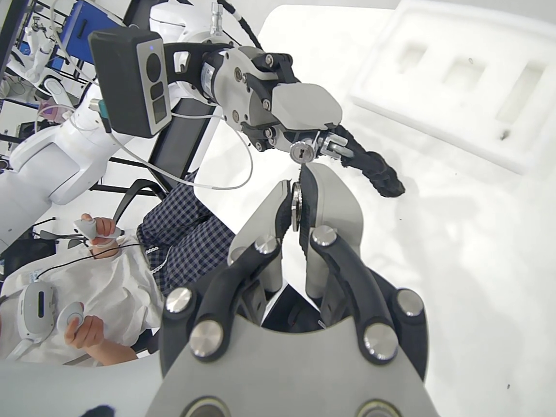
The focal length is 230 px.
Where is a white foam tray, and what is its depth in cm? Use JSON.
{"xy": [485, 82], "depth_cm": 33.8}
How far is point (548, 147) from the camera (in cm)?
30.5
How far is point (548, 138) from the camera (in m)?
0.284
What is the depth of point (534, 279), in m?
0.295
